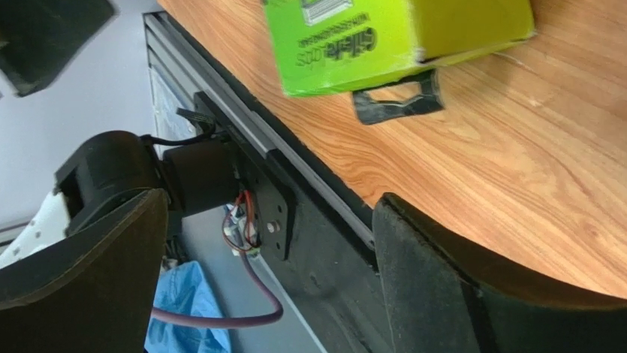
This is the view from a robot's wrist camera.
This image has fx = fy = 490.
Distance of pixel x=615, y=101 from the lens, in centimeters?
16 centimeters

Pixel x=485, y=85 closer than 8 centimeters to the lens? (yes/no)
No

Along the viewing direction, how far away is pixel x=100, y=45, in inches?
24 inches

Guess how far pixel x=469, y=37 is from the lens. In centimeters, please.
15 centimeters

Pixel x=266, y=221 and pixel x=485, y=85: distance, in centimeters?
25 centimeters

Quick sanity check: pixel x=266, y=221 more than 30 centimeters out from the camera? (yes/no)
Yes

